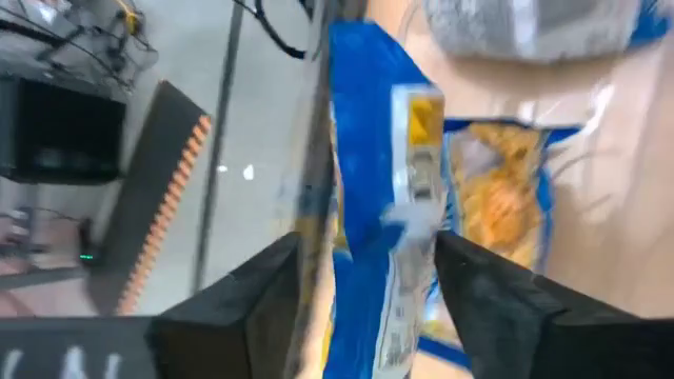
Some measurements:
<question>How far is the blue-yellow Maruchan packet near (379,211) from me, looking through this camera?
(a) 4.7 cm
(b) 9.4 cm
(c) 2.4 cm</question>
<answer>(b) 9.4 cm</answer>
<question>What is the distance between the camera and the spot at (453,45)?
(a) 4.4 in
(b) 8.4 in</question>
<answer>(b) 8.4 in</answer>
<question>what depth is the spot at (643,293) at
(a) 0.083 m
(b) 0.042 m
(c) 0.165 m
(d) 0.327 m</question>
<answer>(c) 0.165 m</answer>
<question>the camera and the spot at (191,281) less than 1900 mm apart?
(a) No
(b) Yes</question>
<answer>(b) Yes</answer>
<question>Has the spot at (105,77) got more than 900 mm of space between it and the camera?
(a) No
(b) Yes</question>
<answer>(b) Yes</answer>
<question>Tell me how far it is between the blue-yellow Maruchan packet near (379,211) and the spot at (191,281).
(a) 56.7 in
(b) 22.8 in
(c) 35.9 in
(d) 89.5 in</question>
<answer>(a) 56.7 in</answer>
